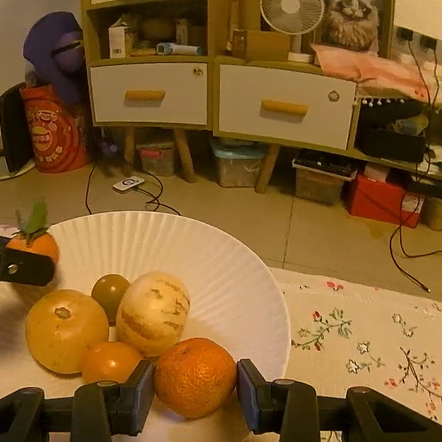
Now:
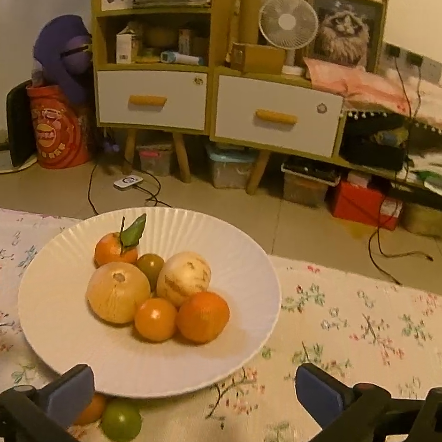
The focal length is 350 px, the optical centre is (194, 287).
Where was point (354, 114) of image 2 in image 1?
[368, 101]
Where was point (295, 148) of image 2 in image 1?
[307, 140]
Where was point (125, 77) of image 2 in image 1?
[119, 72]
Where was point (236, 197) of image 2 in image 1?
[244, 196]
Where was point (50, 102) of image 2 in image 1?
[44, 103]
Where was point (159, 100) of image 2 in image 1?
[157, 94]
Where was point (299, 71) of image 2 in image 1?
[306, 57]
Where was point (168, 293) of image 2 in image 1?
[127, 333]
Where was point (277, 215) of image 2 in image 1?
[289, 215]
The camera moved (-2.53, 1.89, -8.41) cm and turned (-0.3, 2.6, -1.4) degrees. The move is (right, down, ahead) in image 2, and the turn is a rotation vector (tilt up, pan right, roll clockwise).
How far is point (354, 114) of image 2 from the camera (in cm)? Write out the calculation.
Same point in image 1: (368, 101)
Lens distortion: too large to triangulate
Depth by eye ≈ 82.9 cm
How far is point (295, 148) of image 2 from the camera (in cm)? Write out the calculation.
Same point in image 1: (307, 140)
Lens distortion: too large to triangulate
Depth by eye ≈ 95.3 cm
